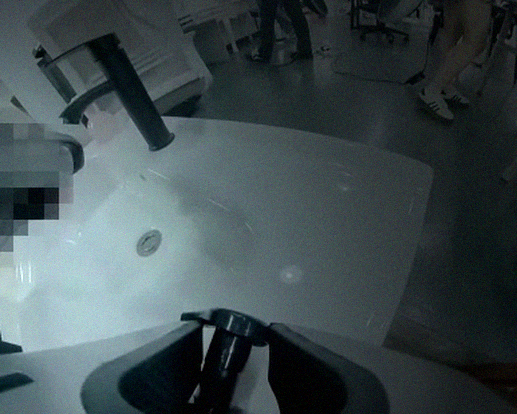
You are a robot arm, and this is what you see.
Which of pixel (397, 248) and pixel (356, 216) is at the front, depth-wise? pixel (397, 248)
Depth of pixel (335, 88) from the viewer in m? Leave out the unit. 1.361
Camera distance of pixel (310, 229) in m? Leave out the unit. 0.159
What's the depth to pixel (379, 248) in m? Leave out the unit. 0.135
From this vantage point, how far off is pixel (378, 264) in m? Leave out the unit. 0.128
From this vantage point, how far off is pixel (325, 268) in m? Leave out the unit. 0.137
